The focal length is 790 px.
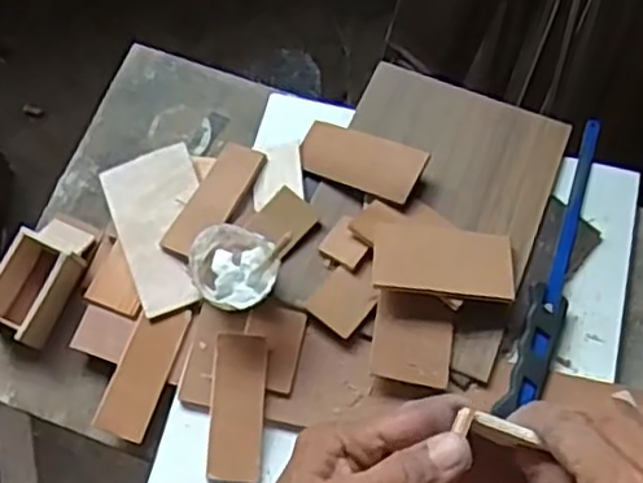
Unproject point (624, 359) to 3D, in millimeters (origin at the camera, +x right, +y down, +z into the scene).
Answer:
(245, 95, 636)

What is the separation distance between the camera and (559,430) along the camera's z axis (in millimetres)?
323

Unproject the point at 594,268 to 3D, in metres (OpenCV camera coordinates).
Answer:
(0.226, 0.022, 0.651)

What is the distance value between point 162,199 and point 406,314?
0.755 ft

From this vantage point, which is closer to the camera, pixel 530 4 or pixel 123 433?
pixel 123 433

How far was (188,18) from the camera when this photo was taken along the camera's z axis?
1424 mm

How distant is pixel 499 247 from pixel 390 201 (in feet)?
0.313

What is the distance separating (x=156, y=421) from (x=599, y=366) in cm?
35.3

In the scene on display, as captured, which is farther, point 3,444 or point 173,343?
point 3,444

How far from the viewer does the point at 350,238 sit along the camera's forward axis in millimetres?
644

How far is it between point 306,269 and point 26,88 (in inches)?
36.94

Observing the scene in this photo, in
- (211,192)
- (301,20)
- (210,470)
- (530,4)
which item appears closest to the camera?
(210,470)

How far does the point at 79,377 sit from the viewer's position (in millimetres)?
664

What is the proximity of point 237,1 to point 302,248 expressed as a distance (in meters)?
0.890

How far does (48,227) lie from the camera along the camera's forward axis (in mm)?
685

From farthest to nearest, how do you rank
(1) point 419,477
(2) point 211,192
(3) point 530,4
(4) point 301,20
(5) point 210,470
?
(4) point 301,20 → (3) point 530,4 → (2) point 211,192 → (5) point 210,470 → (1) point 419,477

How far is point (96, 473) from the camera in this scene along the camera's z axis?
1.176 m

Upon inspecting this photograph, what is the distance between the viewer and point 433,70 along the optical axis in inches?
40.07

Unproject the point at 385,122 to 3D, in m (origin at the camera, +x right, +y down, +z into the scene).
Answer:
(0.056, -0.104, 0.696)

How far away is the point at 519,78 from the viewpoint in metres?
1.244

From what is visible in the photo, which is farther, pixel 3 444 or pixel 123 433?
pixel 3 444

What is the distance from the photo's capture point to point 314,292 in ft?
2.097

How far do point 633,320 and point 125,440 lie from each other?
0.424 meters
